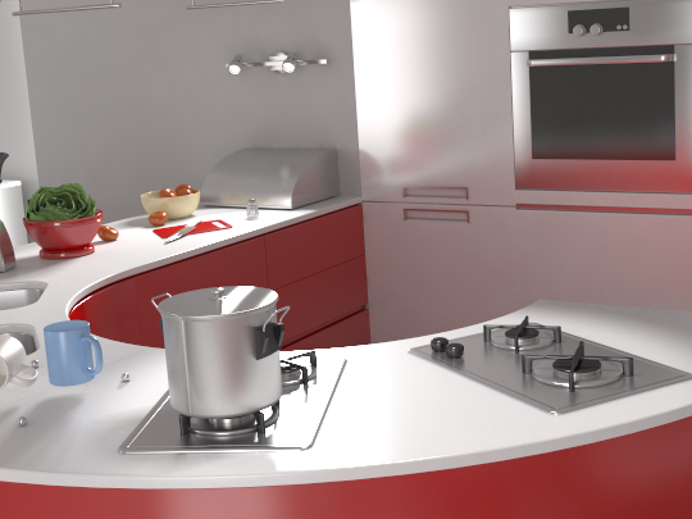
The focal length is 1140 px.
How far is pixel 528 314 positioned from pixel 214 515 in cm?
95

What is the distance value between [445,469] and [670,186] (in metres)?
2.11

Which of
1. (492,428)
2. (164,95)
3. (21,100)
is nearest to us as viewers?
(492,428)

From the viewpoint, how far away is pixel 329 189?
13.4ft

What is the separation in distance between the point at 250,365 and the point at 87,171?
128 inches

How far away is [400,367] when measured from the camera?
2.06 m

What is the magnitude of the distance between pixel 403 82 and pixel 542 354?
201 centimetres

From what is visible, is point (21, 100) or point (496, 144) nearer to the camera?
point (496, 144)

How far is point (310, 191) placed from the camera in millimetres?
3975

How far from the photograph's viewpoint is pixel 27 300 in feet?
9.91

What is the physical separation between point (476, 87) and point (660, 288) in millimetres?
889

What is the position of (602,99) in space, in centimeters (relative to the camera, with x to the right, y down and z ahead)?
(81, -50, 354)

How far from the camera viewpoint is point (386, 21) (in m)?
3.89

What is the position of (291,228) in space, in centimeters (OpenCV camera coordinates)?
(-18, -10, 373)

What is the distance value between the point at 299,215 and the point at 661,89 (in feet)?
4.01

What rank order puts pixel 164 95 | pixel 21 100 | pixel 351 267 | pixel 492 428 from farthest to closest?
pixel 21 100
pixel 164 95
pixel 351 267
pixel 492 428

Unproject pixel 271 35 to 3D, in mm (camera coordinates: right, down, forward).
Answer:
(-275, -823, 4156)

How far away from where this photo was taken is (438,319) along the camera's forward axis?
4.03m

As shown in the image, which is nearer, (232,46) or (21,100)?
(232,46)

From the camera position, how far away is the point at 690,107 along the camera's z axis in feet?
11.2

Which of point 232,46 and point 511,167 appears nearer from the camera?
point 511,167

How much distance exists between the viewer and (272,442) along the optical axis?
1720 mm

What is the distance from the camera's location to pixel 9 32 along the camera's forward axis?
16.9 feet
